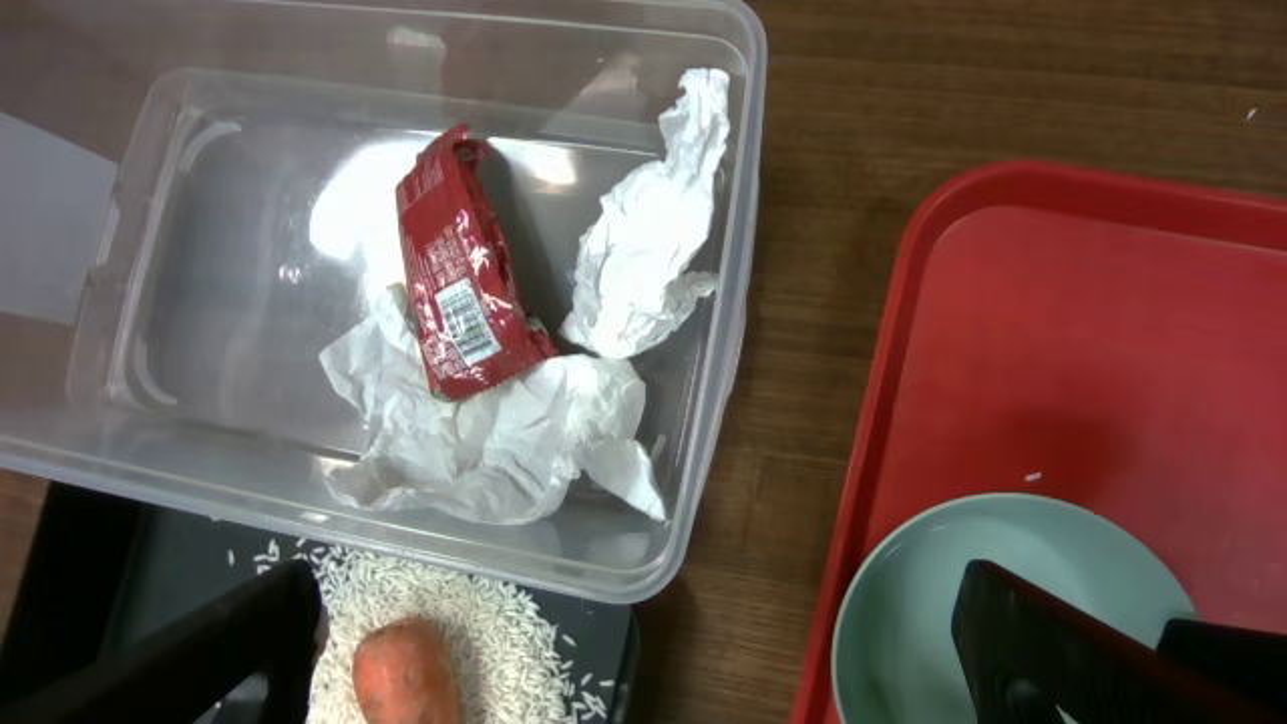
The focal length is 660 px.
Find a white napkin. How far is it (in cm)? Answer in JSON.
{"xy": [632, 294], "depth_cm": 25.5}
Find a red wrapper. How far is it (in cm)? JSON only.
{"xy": [485, 342], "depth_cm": 26.3}
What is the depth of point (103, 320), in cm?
32.1
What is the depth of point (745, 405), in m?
0.286
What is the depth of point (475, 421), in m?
0.271
